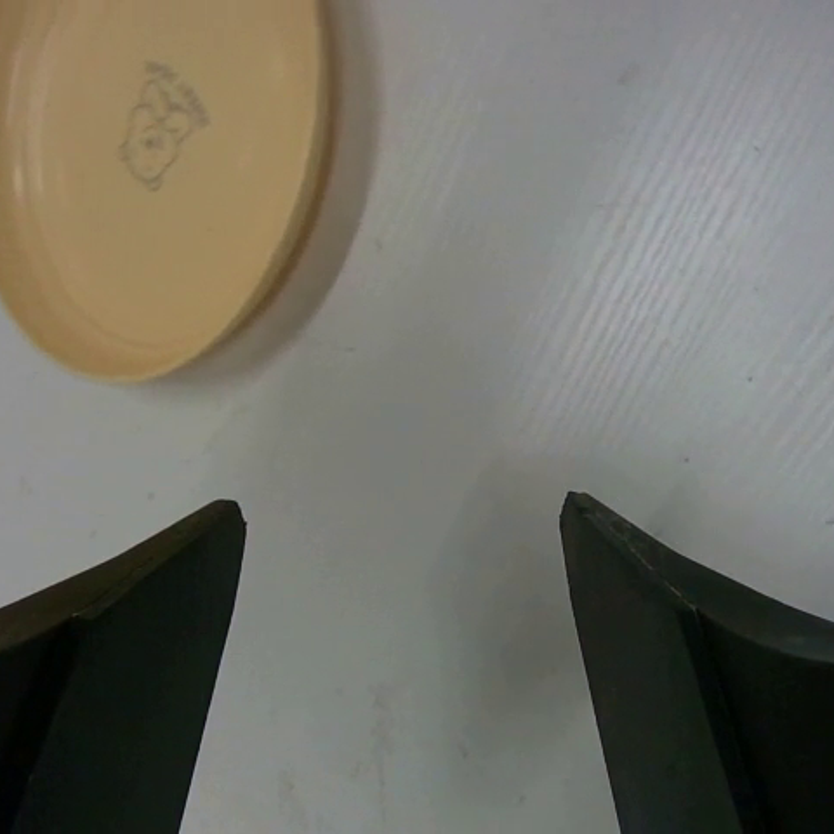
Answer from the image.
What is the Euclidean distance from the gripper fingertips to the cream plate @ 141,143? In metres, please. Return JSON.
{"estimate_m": 0.219}
